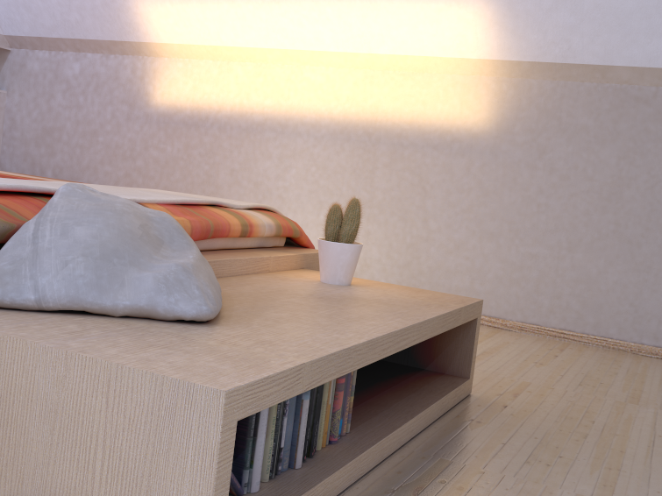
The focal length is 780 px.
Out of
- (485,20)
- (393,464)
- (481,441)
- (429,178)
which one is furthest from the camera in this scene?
(429,178)

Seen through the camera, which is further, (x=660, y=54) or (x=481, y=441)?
(x=660, y=54)

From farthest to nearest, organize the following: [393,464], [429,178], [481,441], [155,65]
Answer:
[155,65] > [429,178] > [481,441] > [393,464]

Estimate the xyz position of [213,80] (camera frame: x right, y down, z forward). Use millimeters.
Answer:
(-683, -977, 4517)

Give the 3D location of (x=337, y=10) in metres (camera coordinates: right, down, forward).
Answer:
(0.03, -1.21, 3.92)

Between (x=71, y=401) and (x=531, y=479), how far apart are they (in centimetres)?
106

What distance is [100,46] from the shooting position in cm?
482

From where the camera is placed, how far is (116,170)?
4830mm

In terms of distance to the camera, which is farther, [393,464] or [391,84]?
[391,84]

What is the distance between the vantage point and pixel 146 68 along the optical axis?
15.5ft

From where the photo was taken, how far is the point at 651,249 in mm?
3533

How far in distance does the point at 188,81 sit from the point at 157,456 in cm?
371

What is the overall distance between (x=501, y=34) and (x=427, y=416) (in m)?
2.22

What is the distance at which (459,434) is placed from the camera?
205cm

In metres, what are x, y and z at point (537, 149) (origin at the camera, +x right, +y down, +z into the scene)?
(1.01, -0.48, 3.74)

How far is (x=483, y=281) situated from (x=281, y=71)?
1623mm

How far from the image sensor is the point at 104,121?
4.86 m

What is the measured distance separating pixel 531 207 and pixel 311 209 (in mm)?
1198

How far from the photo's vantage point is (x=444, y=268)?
396cm

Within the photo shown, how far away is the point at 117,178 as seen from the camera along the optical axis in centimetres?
483

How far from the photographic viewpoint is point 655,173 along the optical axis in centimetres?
352

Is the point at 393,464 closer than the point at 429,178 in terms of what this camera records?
Yes

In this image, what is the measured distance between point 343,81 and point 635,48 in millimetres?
1503
